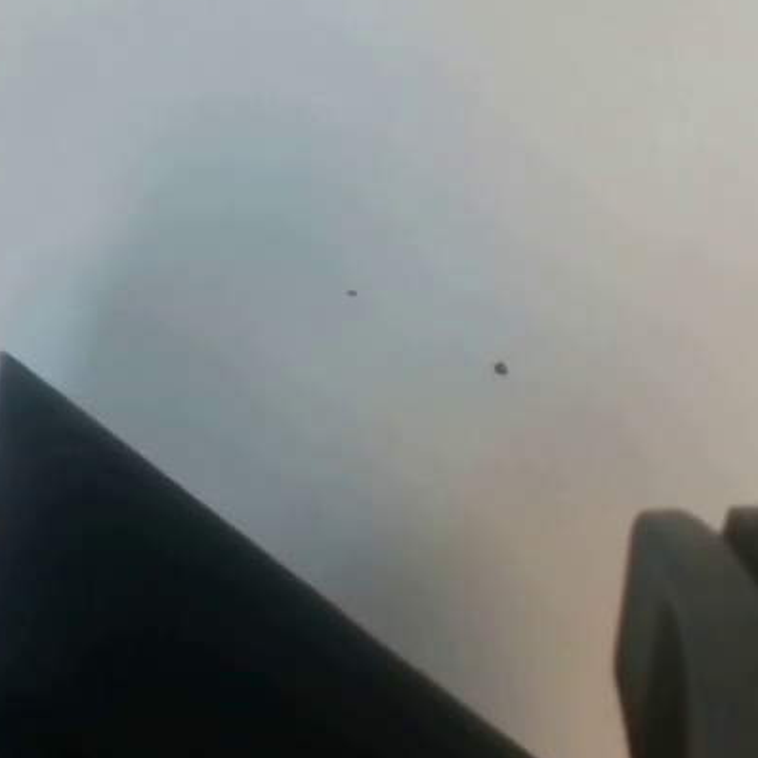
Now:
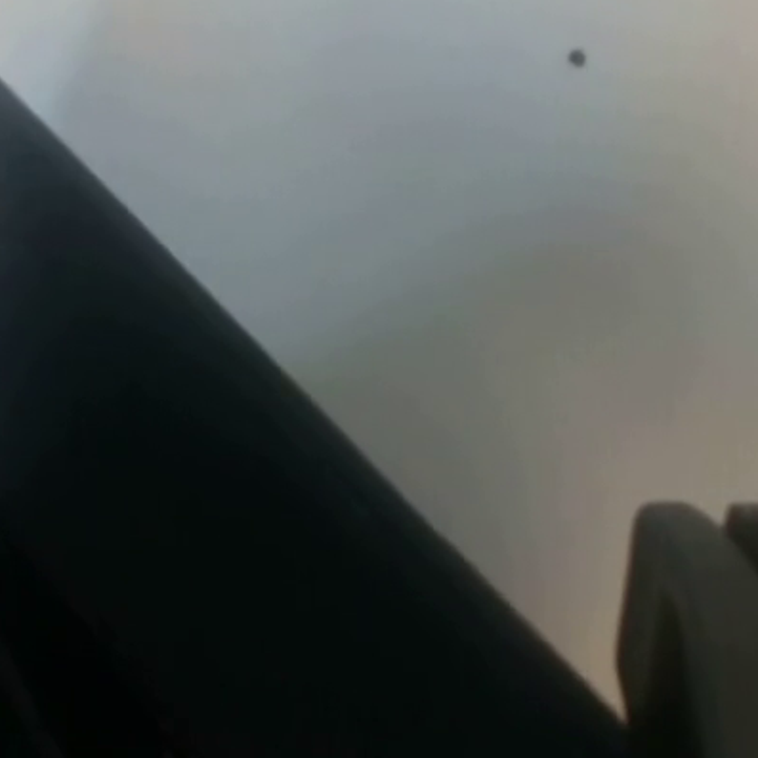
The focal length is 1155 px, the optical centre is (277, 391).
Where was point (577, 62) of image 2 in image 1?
[501, 371]
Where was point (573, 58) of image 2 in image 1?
[498, 368]
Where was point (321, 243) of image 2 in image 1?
[294, 498]
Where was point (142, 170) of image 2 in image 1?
[141, 432]
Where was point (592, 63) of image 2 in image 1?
[512, 373]
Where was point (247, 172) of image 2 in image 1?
[232, 438]
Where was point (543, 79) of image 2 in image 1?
[469, 380]
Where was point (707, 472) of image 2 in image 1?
[605, 692]
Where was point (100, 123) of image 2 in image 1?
[105, 391]
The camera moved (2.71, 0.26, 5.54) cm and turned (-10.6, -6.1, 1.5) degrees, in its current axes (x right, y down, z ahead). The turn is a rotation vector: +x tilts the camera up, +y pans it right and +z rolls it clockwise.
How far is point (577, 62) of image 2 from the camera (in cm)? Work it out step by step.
Match in image 1: (501, 371)
Lens distortion: small
Corrected for the turn = (501, 371) rotated by (10.6, 6.1, -1.5) degrees = (635, 142)
Parallax in y = 142 − 62 = 80 px
Pixels from centre = 142 − 391 = -249 px
Depth = (focal length × move down − pixels from centre × move ahead) ÷ parallax = (1155 × 0.26 − (-249) × 5.54) ÷ 80 = (300.3 − (-1379.46)) ÷ 80 = 1679.76 ÷ 80 = 21.0 cm
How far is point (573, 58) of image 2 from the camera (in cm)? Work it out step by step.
Match in image 1: (498, 368)
Lens distortion: small
Corrected for the turn = (498, 368) rotated by (10.6, 6.1, -1.5) degrees = (632, 139)
Parallax in y = 139 − 58 = 81 px
Pixels from centre = 139 − 391 = -252 px
Depth = (focal length × move down − pixels from centre × move ahead) ÷ parallax = (1155 × 0.26 − (-252) × 5.54) ÷ 81 = (300.3 − (-1396.08)) ÷ 81 = 1696.38 ÷ 81 = 20.9 cm
